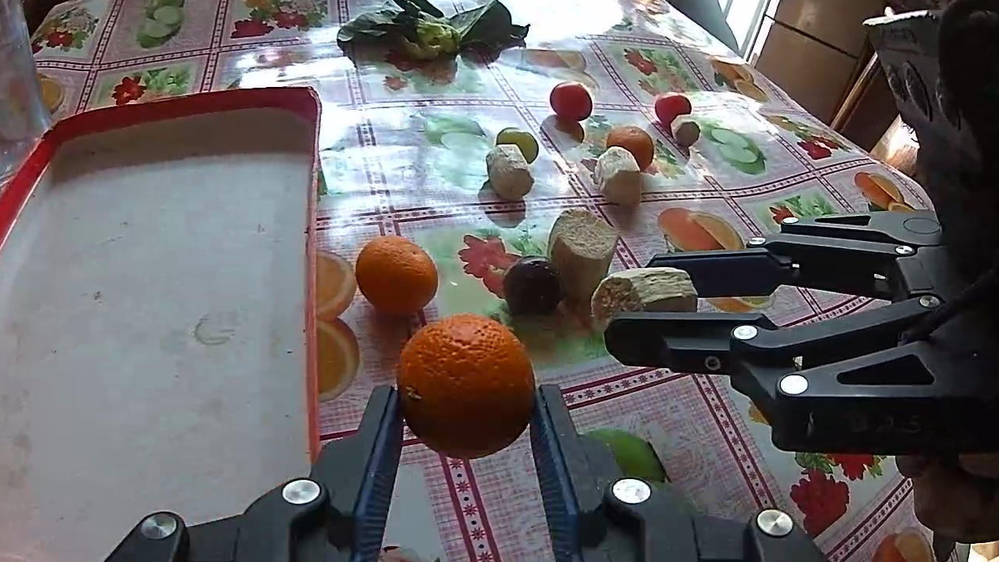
The spot occupied by the red-rimmed white tray at [117, 360] is where the dark purple fruit at [529, 285] needs to end up; what move in the camera's left/right, up/down and forward/back directions gets it there? I need it in cm. Positive means right and down and forward.
Answer:
(-18.1, +3.3, -4.1)
Compared with 6cm, is the dark purple fruit at [529, 285] narrower?
Answer:
Yep.
